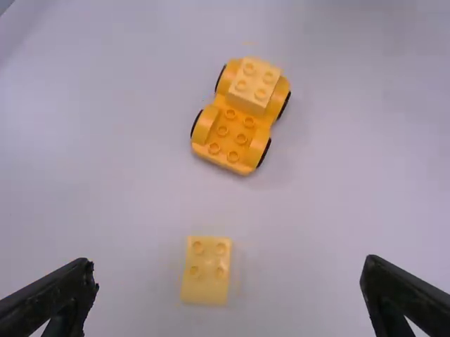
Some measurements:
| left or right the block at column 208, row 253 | Left. |
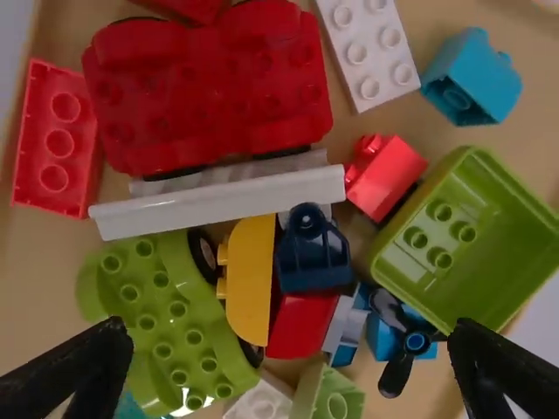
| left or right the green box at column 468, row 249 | Right. |
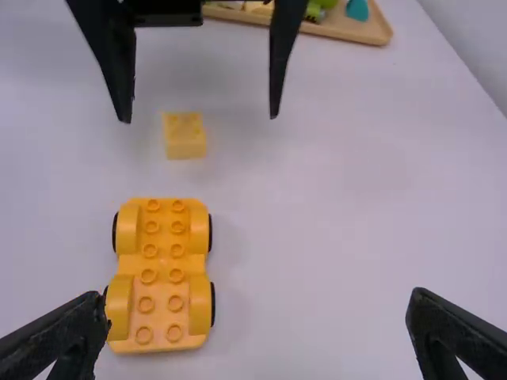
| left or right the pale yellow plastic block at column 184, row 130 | Left. |
